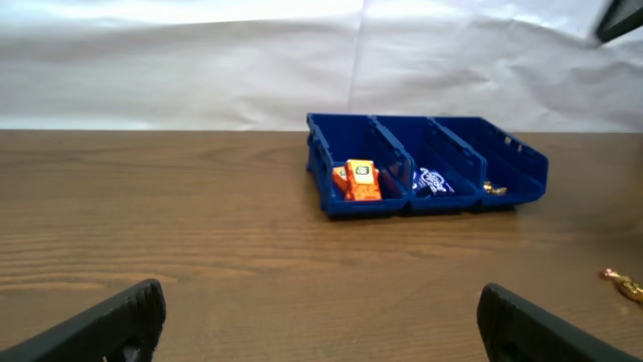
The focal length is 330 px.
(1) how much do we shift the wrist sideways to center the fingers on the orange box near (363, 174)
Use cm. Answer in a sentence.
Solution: The off-center distance of the orange box near (363, 174) from the gripper centerline is 4.1 centimeters right.
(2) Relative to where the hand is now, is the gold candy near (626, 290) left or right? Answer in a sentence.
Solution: Horizontally, the gold candy near (626, 290) is offset from the gripper to the right.
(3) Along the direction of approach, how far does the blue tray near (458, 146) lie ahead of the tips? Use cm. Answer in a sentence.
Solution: The fingertips would come level with the blue tray near (458, 146) after a forward move of 35.7 centimeters.
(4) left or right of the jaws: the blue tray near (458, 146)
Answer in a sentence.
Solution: Relative to the gripper, the blue tray near (458, 146) is on the right.
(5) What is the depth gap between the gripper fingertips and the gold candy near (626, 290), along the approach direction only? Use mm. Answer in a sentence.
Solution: In the gripper's forward direction, the gap from the tips to the gold candy near (626, 290) measures 201 millimeters.
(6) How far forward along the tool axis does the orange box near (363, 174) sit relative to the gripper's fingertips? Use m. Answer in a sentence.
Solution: Moving straight along its axis, the tool tip reaches the level of the orange box near (363, 174) after 0.306 meters.
